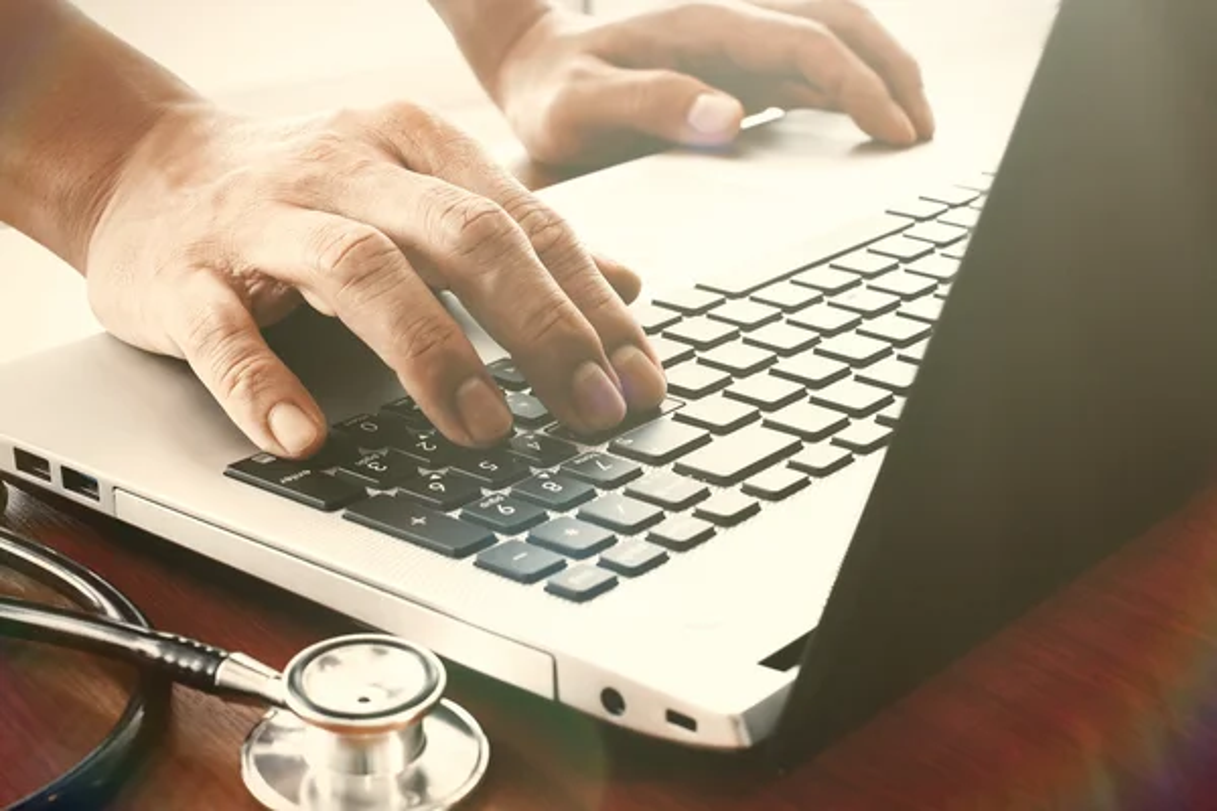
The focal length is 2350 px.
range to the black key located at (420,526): 56.2 centimeters
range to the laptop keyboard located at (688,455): 59.8 centimeters
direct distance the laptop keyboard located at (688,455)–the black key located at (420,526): 7.6 centimeters
